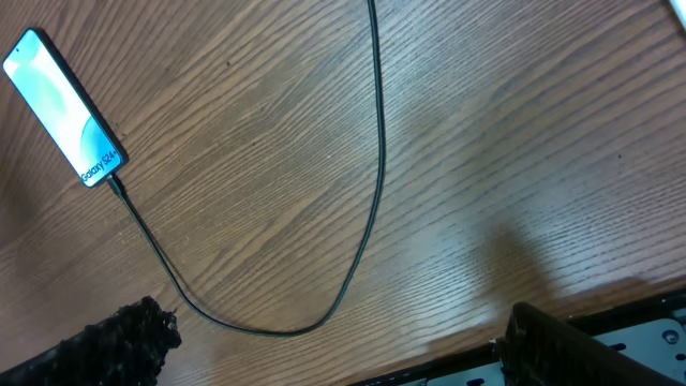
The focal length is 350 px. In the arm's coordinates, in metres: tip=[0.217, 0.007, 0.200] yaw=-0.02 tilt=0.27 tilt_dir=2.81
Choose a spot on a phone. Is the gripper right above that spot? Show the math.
Phone: at (41, 75)
Where the gripper would land: (408, 150)
Offset right in the picture: about -0.381 m
Offset up in the picture: about 0.055 m
Picture right, in the arm's axes = (cos(yaw), sin(yaw)) = (cos(-0.02), sin(-0.02)) = (1.000, -0.020)
Picture up, in the arm's axes = (-sin(yaw), cos(yaw)) = (0.020, 1.000)
Move = offset right * picture right + offset up * picture up = -0.381 * (1.000, -0.020) + 0.055 * (0.020, 1.000) = (-0.380, 0.063) m
New position = tip + move = (0.217, 0.007) + (-0.380, 0.063) = (-0.163, 0.070) m
Distance to move = sqrt((-0.380)^2 + 0.063^2) = 0.385 m
Lined up (within 0.02 m)? 0.385 >= 0.02, so no
